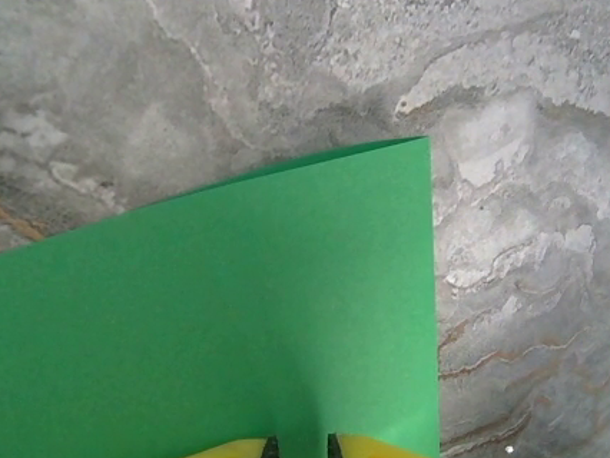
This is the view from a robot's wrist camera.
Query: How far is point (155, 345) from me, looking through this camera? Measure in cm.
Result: 7.6 cm or so.
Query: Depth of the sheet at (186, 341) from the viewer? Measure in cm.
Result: About 7.8 cm from the camera.
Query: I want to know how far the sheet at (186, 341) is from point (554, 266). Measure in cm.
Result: Best guess: 9.2 cm.
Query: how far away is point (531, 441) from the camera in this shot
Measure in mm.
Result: Roughly 141 mm.
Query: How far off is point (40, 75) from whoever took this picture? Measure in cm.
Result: Close to 6.3 cm.
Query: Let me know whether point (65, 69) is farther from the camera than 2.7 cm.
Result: Yep.
